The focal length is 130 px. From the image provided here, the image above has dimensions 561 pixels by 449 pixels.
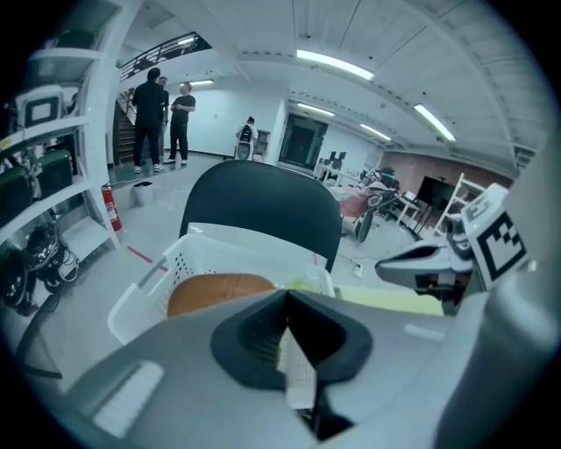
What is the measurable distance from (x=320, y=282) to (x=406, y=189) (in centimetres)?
545.7

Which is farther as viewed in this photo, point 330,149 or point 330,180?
point 330,149

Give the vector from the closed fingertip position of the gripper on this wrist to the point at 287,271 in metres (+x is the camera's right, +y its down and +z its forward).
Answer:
(-0.005, 0.059, 0.191)

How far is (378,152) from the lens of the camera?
4.695 metres

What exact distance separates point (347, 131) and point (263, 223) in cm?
616.4

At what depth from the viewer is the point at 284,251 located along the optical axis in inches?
14.17

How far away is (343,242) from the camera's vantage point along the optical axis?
5.425 feet

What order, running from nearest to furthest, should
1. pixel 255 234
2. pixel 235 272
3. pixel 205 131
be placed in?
pixel 235 272, pixel 255 234, pixel 205 131

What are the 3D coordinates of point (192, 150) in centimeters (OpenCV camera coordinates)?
(-316.9, -250.5, 361.4)

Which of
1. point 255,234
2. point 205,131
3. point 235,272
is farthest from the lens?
point 205,131

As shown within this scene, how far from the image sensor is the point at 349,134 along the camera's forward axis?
4.530 metres

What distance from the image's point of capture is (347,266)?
1.264 m

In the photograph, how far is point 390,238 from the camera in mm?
2222

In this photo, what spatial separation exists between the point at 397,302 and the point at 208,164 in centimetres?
402.8

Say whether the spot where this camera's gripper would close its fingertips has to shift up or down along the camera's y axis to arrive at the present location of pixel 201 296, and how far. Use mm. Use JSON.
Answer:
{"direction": "down", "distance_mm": 105}

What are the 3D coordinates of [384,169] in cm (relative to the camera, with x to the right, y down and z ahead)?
(133.0, -73.2, 146.9)

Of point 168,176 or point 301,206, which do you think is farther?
point 168,176

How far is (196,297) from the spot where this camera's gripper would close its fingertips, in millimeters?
250

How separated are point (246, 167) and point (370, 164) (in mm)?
6531

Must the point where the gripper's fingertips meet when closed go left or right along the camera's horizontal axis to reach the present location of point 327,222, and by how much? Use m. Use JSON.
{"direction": "right", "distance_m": 0.100}

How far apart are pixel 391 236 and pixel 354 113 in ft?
13.448

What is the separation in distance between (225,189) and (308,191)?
217 mm

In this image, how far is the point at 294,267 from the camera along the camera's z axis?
294 millimetres

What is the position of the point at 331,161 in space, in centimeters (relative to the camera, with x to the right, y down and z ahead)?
(146.9, -198.2, 386.8)

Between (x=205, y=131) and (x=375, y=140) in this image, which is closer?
(x=205, y=131)

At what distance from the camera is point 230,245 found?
11.09 inches

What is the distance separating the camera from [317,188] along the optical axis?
1.098 ft
